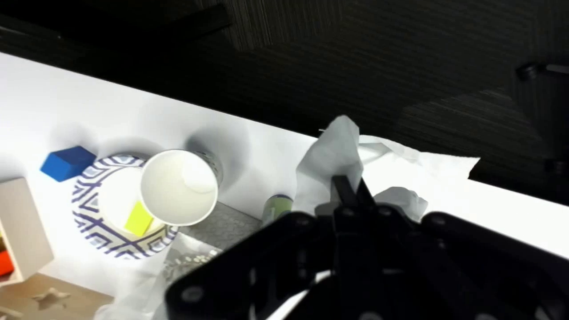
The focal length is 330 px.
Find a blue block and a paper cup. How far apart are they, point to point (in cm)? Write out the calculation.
Blue block: pixel (66, 162), depth ~ 42.0 cm
Paper cup: pixel (180, 180), depth ~ 38.4 cm
Gap across the image ~ 16.1 cm
Depth gap = 42.0 - 38.4 = 3.6 cm
Total distance = sqrt(gap across the image**2 + depth gap**2) = sqrt(16.1**2 + 3.6**2) = 16.5 cm
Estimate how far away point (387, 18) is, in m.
1.195
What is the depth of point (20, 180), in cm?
47.4
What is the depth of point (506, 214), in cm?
49.9
